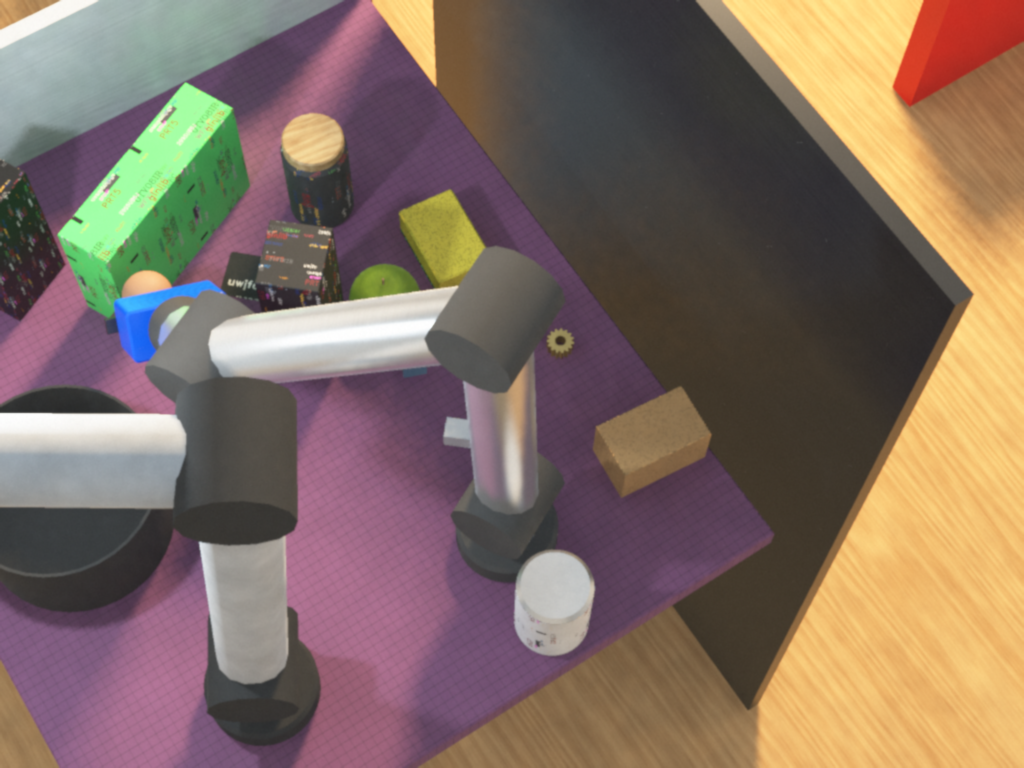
Estimate the distance from the camera to the gear at 557,348.
189 cm

How much distance lies between the sponge at 441,239 and the spot at 116,337, point to point?
36 cm

So how far away from us is the spot at 982,576 in this picture?
273 cm

Give me the depth of the sponge at 441,239.
192 cm

Camera distance of the can at 553,602?
167 cm

Please tell me the depth of the box at 158,199 as seen from the camera.
180 cm

